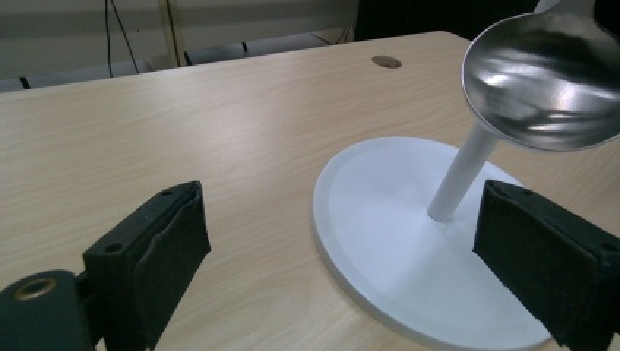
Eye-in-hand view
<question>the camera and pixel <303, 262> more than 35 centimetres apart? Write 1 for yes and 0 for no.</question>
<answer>0</answer>
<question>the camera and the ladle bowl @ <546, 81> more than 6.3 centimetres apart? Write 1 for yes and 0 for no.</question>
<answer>1</answer>
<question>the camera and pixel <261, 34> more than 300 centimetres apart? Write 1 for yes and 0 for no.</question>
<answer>0</answer>
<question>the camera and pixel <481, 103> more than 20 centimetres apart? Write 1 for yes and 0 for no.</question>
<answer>0</answer>
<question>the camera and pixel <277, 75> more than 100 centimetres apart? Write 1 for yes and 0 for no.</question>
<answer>0</answer>
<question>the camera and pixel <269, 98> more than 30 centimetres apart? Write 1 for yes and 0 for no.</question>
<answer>1</answer>
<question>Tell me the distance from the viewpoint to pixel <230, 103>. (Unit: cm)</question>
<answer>roughly 37.3 centimetres</answer>
